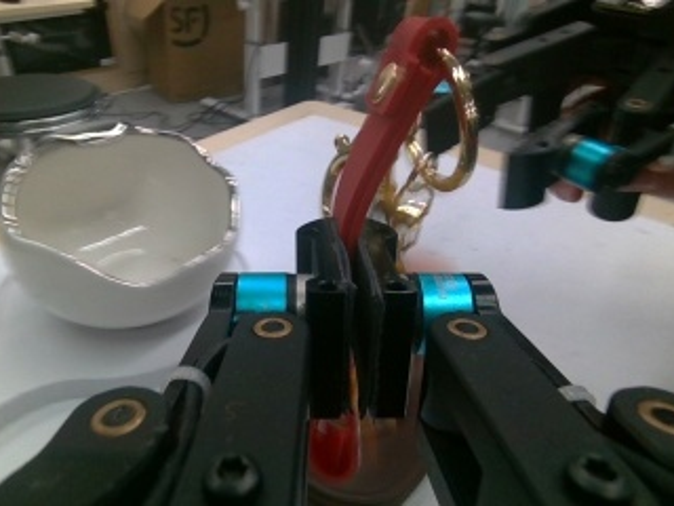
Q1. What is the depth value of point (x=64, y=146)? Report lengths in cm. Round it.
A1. 25 cm

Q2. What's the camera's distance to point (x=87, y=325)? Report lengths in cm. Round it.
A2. 27 cm

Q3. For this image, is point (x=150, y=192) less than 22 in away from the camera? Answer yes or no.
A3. yes

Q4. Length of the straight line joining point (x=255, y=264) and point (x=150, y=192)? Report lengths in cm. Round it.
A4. 10 cm

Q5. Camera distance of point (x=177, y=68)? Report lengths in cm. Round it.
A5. 241 cm

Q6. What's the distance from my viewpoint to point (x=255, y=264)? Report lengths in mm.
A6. 367 mm

